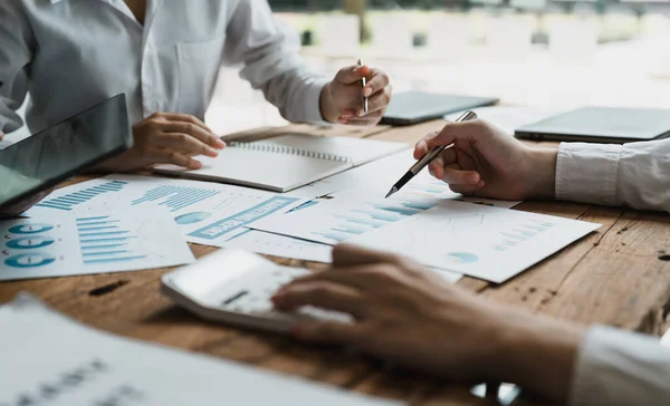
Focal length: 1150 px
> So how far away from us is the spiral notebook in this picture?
Around 137.2 cm.
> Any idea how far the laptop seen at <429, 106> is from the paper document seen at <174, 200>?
Around 62.1 cm.
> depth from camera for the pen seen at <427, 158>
Around 125.6 cm.
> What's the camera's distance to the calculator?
Around 95.5 cm.
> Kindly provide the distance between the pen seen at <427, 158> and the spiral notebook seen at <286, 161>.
Around 19.7 cm.
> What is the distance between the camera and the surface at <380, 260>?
Around 92.3 cm.
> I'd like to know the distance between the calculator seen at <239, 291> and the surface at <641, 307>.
Around 33.8 cm.
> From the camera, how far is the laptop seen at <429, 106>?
Around 173.5 cm.
